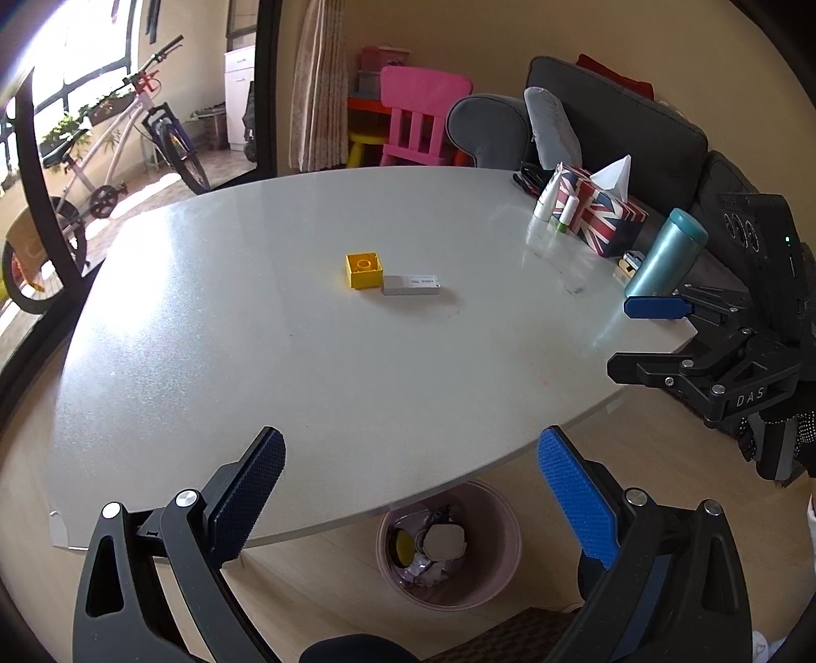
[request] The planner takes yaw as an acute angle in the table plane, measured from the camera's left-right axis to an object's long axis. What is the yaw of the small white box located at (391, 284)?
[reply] About 6°.
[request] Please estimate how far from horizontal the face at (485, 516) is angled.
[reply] About 88°.
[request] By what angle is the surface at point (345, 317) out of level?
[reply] About 0°.
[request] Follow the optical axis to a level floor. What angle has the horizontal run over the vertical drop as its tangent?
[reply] About 42°.
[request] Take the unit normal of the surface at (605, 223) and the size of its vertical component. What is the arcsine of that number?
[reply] About 2°.
